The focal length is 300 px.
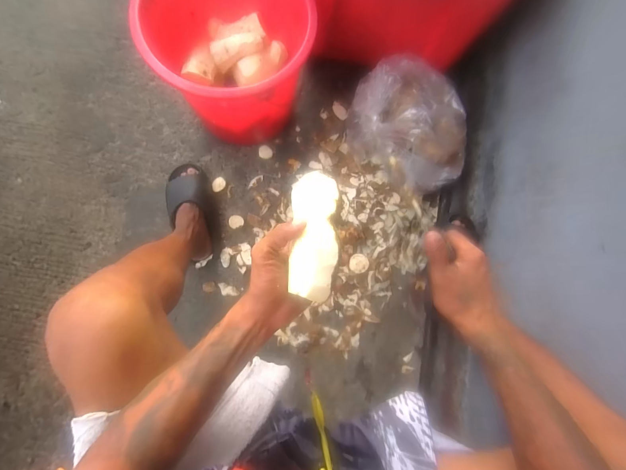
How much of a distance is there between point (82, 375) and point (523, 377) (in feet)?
1.403

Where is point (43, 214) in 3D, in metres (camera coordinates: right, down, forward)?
(-0.640, -0.049, 0.717)

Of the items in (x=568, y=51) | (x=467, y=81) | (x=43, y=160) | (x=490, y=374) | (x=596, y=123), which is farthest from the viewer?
(x=467, y=81)

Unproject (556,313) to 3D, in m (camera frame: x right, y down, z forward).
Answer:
(0.399, 0.128, 0.495)

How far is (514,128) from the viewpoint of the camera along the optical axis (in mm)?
664

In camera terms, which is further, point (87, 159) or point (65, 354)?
point (87, 159)

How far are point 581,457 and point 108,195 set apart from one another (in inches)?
36.23

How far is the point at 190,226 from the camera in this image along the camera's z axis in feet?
2.113

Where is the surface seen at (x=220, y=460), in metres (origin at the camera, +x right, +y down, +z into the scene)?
(-0.107, 0.259, 0.347)

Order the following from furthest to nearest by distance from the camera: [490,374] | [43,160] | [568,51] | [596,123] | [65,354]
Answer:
[43,160] > [568,51] > [596,123] > [490,374] > [65,354]

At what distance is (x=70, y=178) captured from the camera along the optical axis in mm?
734

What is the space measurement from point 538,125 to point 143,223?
0.894m

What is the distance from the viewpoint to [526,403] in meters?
0.295

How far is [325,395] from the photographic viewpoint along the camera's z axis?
0.719 meters

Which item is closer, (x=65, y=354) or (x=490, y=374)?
(x=65, y=354)

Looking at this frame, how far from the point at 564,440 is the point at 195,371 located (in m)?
0.346

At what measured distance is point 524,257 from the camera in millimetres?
573

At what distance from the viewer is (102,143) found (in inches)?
29.54

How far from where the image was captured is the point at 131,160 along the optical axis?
0.751 metres

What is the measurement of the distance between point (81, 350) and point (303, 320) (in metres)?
0.503

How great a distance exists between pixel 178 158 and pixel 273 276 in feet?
1.966

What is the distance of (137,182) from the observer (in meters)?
0.747
